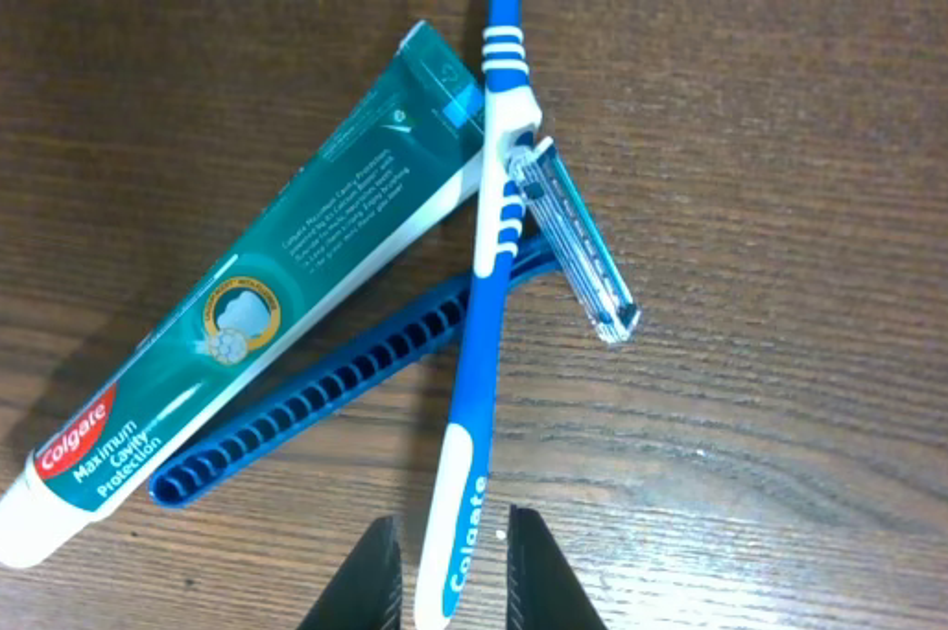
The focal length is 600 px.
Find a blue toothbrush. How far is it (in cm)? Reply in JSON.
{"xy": [513, 109], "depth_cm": 11.9}
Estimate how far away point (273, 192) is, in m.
0.140
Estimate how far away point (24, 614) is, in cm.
15.3
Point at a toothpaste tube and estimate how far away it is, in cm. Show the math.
Pixel: (390, 175)
Opposite edges: (37, 562), (472, 78)
Size in pixels = sqrt((472 - 37)^2 + (562 - 78)^2) = 651 px
Real size ≈ 14.3 cm
Distance = focal length * real size / size in pixels = 600 * 14.3 / 651 = 13.2 cm
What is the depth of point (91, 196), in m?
0.142
